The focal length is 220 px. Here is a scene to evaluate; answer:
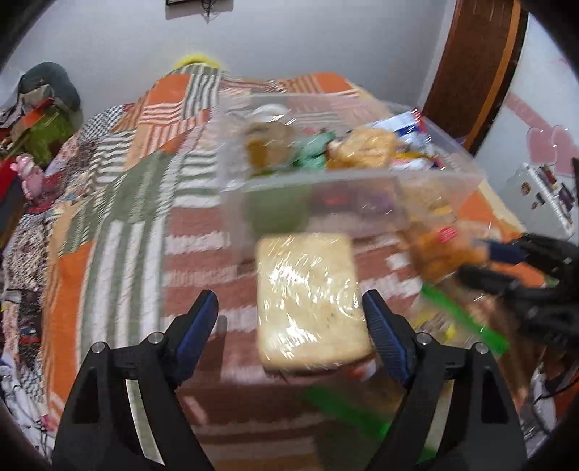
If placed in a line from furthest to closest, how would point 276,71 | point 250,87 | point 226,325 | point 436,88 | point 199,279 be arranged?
point 436,88, point 276,71, point 250,87, point 199,279, point 226,325

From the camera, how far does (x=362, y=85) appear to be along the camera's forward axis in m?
1.53

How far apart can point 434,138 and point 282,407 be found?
0.32 m

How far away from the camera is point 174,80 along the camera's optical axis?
0.51 metres

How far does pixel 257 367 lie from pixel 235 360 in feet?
0.05

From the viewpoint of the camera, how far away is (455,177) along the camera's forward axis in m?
0.15

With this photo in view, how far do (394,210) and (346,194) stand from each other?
0.06 metres

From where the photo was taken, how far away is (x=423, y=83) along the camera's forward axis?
1587 millimetres

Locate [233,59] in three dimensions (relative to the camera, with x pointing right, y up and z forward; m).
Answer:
(-0.375, 1.146, 1.098)

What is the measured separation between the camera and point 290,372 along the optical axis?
0.379ft

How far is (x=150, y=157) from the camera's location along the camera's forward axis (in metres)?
0.23

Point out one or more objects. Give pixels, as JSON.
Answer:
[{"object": "film-wrapped cracker block", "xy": [311, 301]}, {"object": "wooden door", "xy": [470, 73]}, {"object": "clear plastic bin", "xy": [362, 178]}]

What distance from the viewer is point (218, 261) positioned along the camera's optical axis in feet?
0.54

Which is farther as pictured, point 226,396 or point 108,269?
point 108,269

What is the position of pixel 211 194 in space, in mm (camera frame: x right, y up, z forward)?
(-78, 40, 208)

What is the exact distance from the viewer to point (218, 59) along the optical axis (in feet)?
3.47

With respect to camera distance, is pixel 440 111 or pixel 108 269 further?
pixel 440 111

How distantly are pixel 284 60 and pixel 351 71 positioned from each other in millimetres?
582
